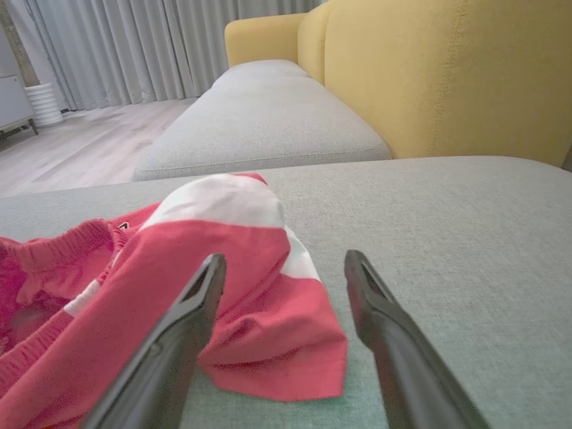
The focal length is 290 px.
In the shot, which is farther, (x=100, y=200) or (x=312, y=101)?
(x=312, y=101)

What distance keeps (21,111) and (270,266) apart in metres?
3.220

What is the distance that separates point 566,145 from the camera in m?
0.561

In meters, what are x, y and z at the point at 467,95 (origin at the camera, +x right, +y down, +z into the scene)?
(0.305, -0.201, 0.512)

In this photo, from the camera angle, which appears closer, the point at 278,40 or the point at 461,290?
the point at 461,290

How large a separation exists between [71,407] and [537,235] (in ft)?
1.150

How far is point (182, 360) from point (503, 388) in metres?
0.173

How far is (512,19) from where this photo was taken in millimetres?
455

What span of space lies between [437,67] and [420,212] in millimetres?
359

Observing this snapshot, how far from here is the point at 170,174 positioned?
59.7cm

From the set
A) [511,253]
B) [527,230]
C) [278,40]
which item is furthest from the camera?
[278,40]

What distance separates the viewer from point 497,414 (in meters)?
0.139

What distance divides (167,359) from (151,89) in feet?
13.049

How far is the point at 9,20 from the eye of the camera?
2.478m

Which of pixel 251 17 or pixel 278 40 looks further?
pixel 251 17

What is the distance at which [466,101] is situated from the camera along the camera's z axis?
0.516 m

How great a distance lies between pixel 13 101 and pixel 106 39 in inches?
51.93

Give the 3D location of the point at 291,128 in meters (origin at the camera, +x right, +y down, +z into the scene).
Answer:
(0.012, -0.190, 0.673)

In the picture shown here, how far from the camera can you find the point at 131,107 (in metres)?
3.258

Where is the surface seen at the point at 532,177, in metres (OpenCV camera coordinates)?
(0.309, -0.047, 0.372)

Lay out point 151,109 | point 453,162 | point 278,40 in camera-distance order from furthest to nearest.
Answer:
point 151,109, point 278,40, point 453,162

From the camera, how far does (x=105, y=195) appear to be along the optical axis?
387 mm

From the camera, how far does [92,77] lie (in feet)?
10.904
